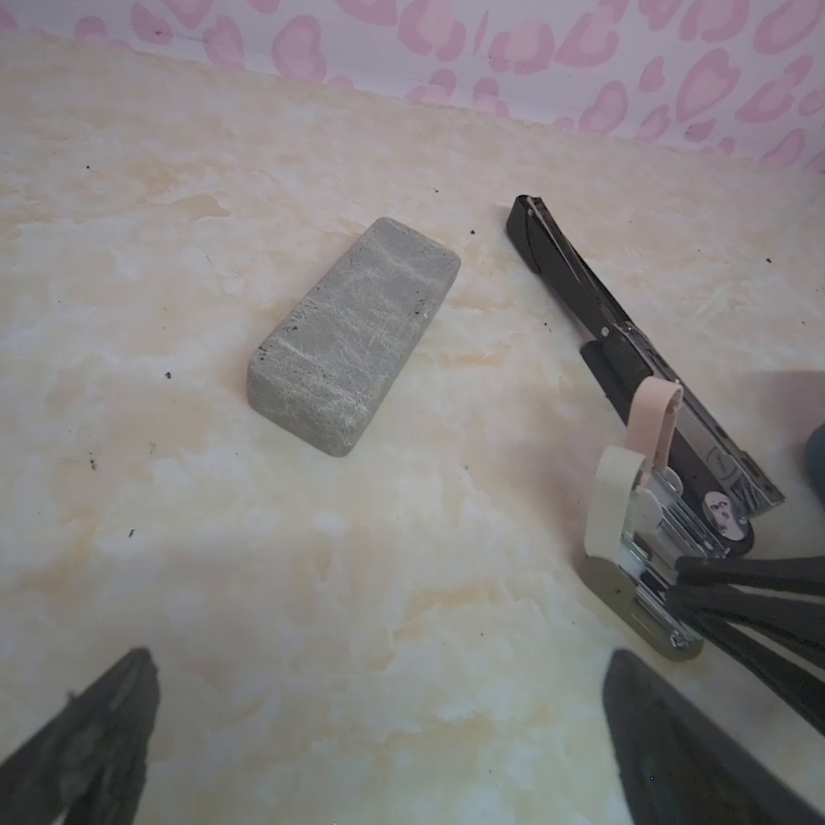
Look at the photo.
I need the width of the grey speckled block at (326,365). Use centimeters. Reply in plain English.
The breadth of the grey speckled block at (326,365) is about 6.7 centimeters.
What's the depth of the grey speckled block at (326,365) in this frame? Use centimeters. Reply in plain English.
The estimated depth of the grey speckled block at (326,365) from the camera is 23.9 centimeters.
